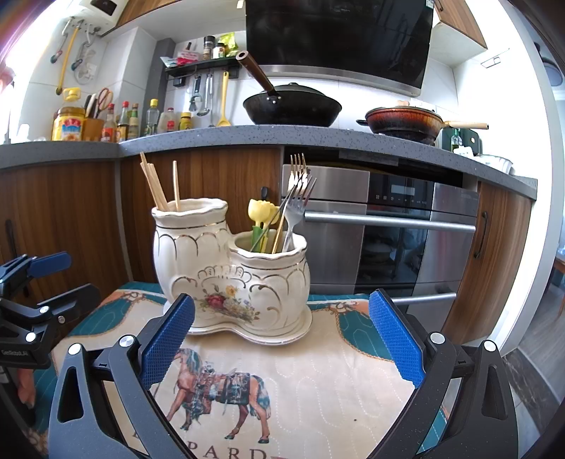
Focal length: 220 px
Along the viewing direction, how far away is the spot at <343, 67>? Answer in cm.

78.5 cm

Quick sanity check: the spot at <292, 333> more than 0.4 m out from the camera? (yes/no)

no

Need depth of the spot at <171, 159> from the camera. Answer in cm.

46.7 cm

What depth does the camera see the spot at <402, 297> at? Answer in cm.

49.9 cm

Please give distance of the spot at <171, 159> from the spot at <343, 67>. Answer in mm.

887 mm

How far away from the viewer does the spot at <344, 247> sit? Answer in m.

0.508 m

